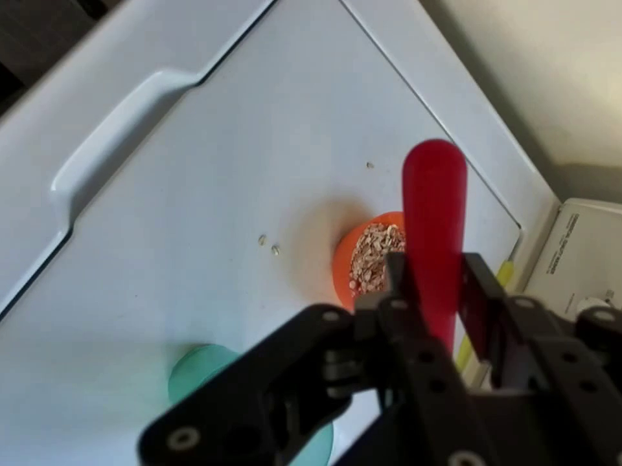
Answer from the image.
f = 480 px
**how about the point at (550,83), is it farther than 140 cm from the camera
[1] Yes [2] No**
[2] No

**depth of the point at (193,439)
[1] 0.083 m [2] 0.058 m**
[1] 0.083 m

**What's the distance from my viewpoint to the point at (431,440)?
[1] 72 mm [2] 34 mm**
[1] 72 mm

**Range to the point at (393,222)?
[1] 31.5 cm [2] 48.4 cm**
[2] 48.4 cm

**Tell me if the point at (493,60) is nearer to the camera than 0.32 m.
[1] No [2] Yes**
[1] No

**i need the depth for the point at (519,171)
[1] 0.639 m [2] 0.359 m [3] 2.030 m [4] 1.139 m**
[1] 0.639 m

